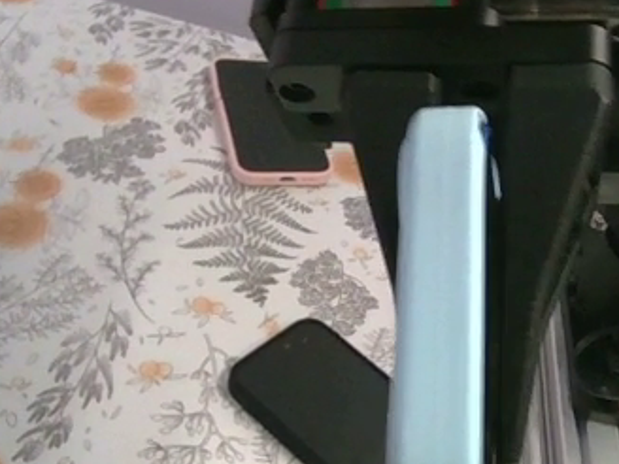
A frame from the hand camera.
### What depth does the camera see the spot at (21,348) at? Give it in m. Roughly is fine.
Around 0.47 meters.

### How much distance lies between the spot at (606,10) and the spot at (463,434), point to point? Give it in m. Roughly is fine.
Around 0.10 meters.

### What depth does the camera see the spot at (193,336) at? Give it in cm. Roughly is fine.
Around 50 centimeters.

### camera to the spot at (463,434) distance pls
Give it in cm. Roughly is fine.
Around 10 centimeters.

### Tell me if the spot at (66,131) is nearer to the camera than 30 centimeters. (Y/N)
N.

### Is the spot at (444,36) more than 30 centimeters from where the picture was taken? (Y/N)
N.

